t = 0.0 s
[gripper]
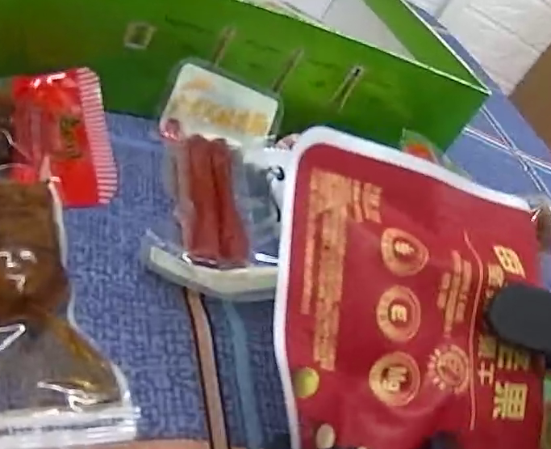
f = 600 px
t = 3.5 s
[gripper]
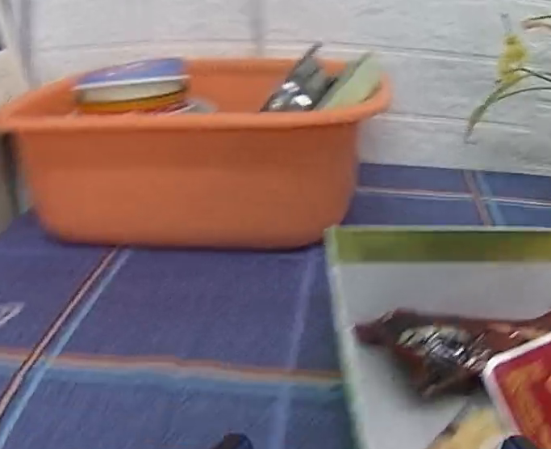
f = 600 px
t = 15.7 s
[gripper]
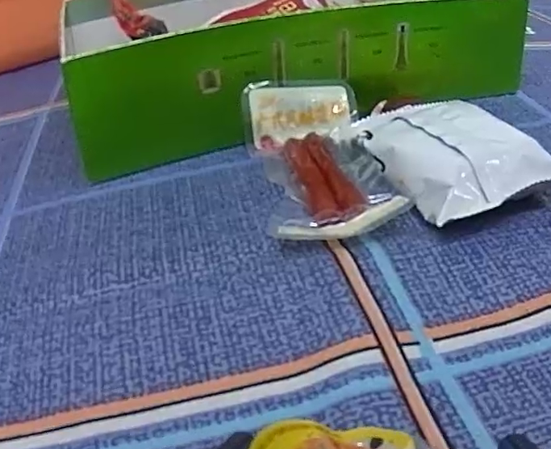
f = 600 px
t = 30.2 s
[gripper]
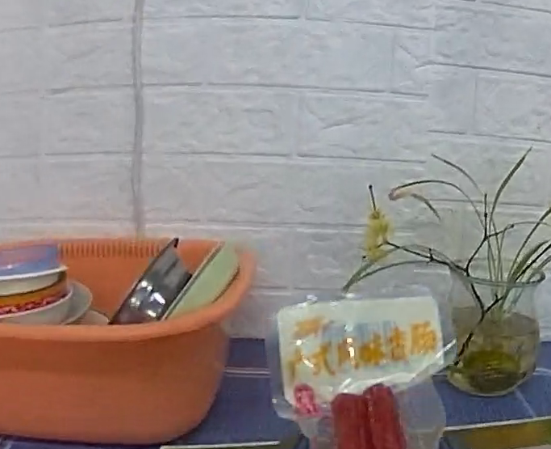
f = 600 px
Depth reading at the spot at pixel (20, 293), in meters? Around 0.510 m.
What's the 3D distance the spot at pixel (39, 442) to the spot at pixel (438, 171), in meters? Around 0.490 m.
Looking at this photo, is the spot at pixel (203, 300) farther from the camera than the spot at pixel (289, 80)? No.
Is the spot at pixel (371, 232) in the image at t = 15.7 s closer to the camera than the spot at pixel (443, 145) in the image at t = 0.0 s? Yes.
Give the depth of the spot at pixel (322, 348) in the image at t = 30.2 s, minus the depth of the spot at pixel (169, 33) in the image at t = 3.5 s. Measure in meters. -0.480 m.
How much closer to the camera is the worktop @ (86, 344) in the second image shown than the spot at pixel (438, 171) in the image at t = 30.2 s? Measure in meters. 0.276 m.
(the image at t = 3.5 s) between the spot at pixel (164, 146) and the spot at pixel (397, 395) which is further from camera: The spot at pixel (164, 146).
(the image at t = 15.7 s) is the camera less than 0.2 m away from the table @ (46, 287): No.
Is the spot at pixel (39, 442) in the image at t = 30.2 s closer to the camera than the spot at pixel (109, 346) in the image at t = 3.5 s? No.
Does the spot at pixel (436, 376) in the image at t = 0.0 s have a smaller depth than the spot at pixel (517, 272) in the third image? Yes.
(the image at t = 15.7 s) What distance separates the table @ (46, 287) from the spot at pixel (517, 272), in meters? Around 0.192 m.
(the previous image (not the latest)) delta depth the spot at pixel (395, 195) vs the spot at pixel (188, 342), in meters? Around 0.056 m.
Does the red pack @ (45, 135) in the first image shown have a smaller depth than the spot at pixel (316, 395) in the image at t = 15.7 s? No.
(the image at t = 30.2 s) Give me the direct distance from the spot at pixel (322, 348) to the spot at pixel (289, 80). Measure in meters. Around 0.494 m.
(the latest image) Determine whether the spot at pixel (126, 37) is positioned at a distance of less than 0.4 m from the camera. No.
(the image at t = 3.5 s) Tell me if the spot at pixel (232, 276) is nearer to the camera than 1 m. Yes.
